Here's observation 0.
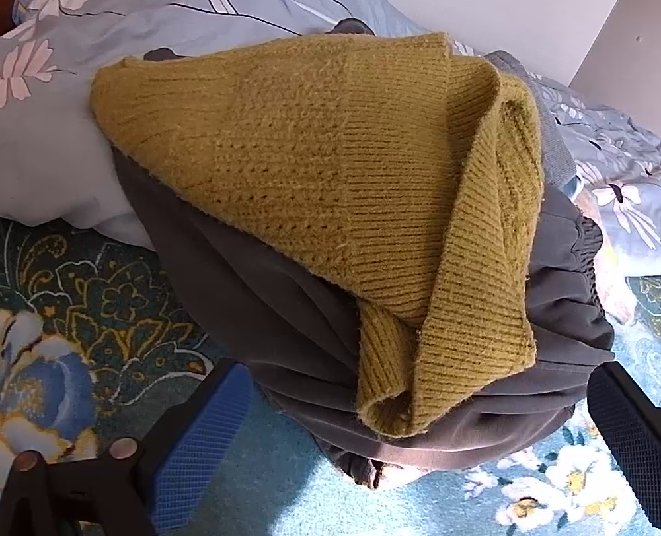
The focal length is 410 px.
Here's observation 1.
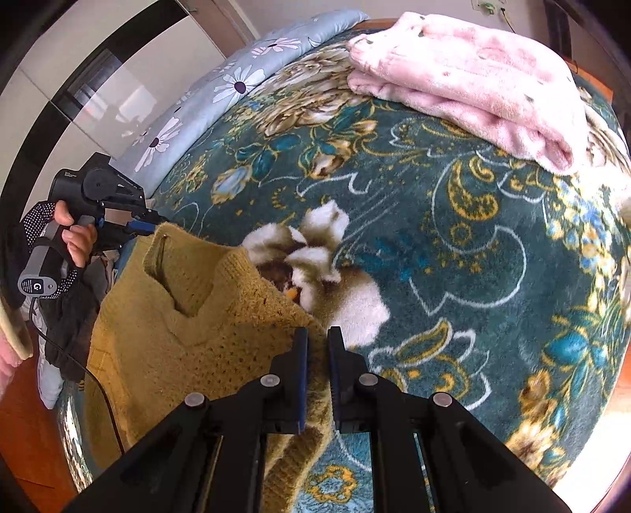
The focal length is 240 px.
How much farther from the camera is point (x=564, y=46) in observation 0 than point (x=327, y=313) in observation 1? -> 123 centimetres.
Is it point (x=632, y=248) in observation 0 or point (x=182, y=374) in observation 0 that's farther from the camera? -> Point (x=632, y=248) in observation 0.
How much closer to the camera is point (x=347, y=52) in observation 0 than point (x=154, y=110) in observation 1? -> 80 centimetres.
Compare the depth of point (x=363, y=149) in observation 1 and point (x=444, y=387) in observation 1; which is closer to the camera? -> Point (x=444, y=387) in observation 1.
